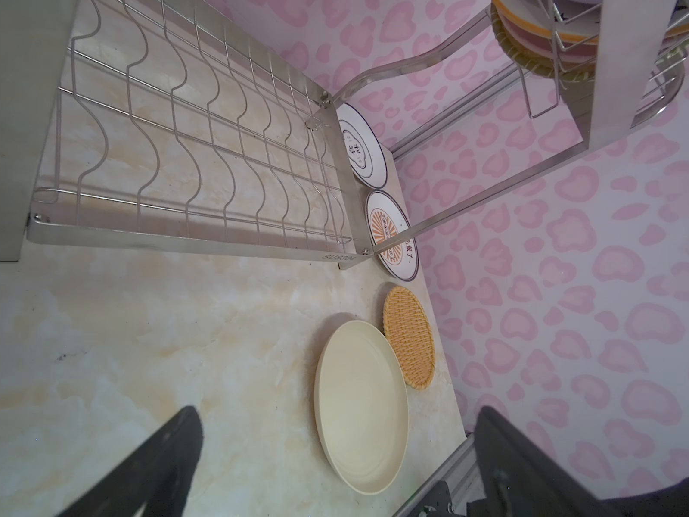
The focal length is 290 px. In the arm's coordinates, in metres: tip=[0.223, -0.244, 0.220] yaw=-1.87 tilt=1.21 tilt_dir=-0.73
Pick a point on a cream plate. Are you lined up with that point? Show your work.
Cream plate: pixel (361, 404)
Going straight down, the gripper lands at: (120, 440)
Error right in the image ≈ 0.281 m
Error up in the image ≈ 0.045 m
Image right, in the arm's axes = (cos(yaw), sin(yaw)) = (cos(-1.87), sin(-1.87)) = (-0.295, -0.956)
Image up, in the arm's axes = (-sin(yaw), cos(yaw)) = (0.956, -0.295)
Move = error right · image right + error up · image up = 0.281 · (-0.295, -0.956) + 0.045 · (0.956, -0.295) = (-0.040, -0.282) m
Target = tip + move = (0.223, -0.244) + (-0.040, -0.282) = (0.183, -0.526) m
Length of the move = √((-0.040)² + (-0.282)²) = 0.285 m
Lined up (within 0.02 m)? 0.285 ≥ 0.02, so no
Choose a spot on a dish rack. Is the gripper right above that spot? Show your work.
Dish rack: pixel (192, 155)
Going straight down, the gripper lands at: (120, 440)
Error right in the image ≈ -0.020 m (measured in the arm's xy plane; from this camera angle, the point appears right of the landing spot)
Error up in the image ≈ 0.262 m
Image right, in the arm's axes = (cos(yaw), sin(yaw)) = (cos(-1.87), sin(-1.87)) = (-0.295, -0.956)
Image up, in the arm's axes = (-sin(yaw), cos(yaw)) = (0.956, -0.295)
Move = error right · image right + error up · image up = -0.020 · (-0.295, -0.956) + 0.262 · (0.956, -0.295) = (0.256, -0.058) m
Target = tip + move = (0.223, -0.244) + (0.256, -0.058) = (0.479, -0.302) m
Length of the move = √(0.256² + (-0.058)²) = 0.262 m
Lined up (within 0.02 m)? 0.262 ≥ 0.02, so no
